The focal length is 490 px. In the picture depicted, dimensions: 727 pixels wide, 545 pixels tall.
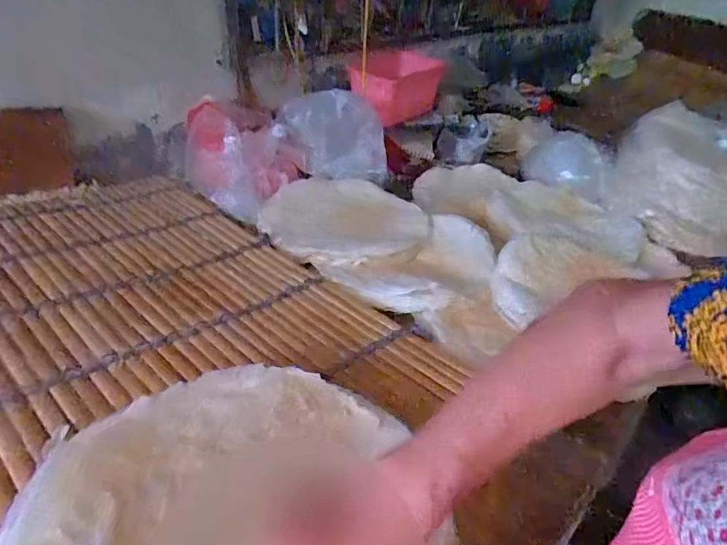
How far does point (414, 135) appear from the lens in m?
1.565

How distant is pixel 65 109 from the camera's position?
1082 millimetres

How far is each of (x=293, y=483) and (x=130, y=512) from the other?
14.8 centimetres

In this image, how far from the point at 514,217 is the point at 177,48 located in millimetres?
902

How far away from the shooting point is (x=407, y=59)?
149.1cm

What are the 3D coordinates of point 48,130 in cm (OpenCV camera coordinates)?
(-70.4, -31.8, 108.3)

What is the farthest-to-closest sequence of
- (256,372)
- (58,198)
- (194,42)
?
(194,42), (58,198), (256,372)

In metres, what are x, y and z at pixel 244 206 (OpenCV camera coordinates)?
(-0.272, -0.151, 1.110)

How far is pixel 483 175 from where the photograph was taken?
1.501 metres

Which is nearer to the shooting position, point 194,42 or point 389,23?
point 194,42

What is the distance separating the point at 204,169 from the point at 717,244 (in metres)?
1.355

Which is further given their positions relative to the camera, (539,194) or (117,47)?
(539,194)

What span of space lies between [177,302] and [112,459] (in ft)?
1.081

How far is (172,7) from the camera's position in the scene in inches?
43.30

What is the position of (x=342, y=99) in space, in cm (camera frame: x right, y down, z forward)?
(-5.3, -43.1, 120.6)

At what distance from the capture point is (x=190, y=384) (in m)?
0.588

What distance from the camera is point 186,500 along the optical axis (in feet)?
1.481

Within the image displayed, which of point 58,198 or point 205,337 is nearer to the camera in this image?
point 205,337

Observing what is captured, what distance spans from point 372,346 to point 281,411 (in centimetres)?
21.7

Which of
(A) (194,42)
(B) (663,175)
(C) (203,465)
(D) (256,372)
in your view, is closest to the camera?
(C) (203,465)

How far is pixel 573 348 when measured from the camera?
0.315 m

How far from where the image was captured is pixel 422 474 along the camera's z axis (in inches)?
11.64

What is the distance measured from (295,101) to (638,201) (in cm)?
95.0
